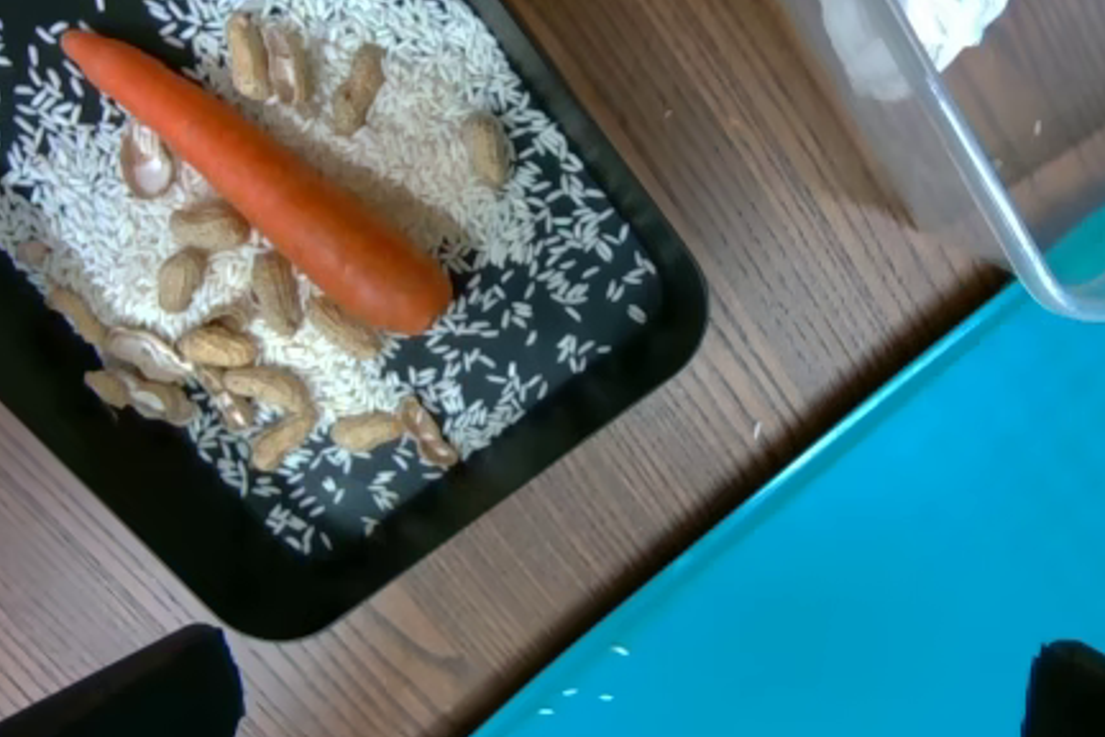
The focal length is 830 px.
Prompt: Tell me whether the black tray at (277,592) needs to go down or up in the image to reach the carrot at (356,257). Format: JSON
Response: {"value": "up"}

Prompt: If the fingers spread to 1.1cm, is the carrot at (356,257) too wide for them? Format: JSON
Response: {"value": true}

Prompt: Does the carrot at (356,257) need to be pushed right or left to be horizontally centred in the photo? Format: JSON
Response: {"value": "right"}

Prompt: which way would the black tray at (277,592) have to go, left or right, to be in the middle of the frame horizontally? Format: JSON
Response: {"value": "right"}

